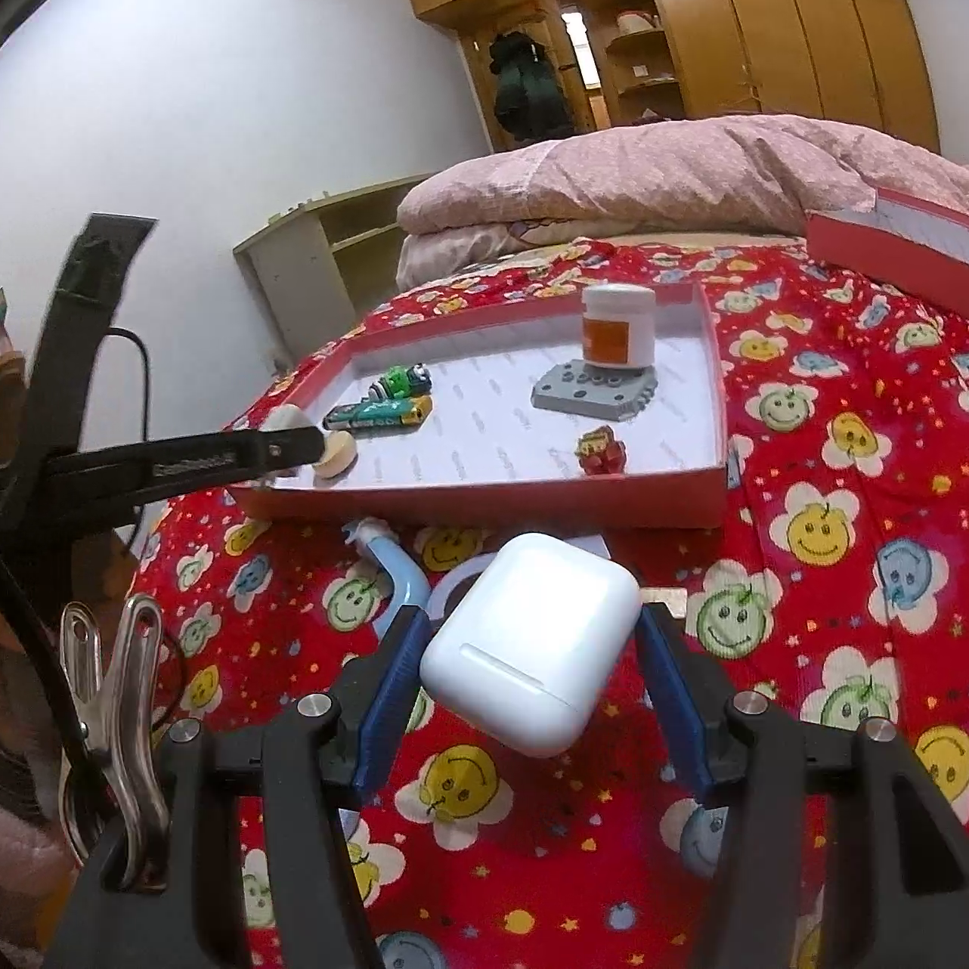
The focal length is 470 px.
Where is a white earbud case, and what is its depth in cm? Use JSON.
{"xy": [531, 651], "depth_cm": 10.1}
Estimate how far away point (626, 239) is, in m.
0.647
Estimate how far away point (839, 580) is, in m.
0.142
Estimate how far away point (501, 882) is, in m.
0.105
